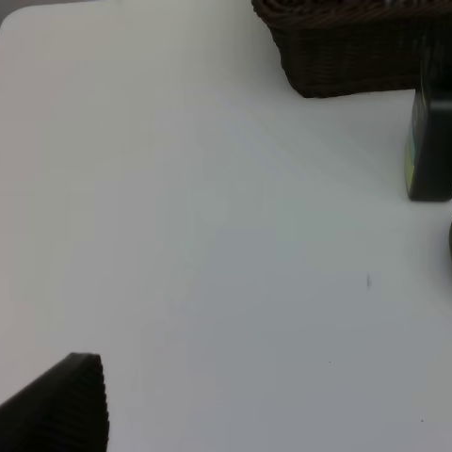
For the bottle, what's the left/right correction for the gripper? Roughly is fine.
108 mm right.
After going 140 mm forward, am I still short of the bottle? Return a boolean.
True
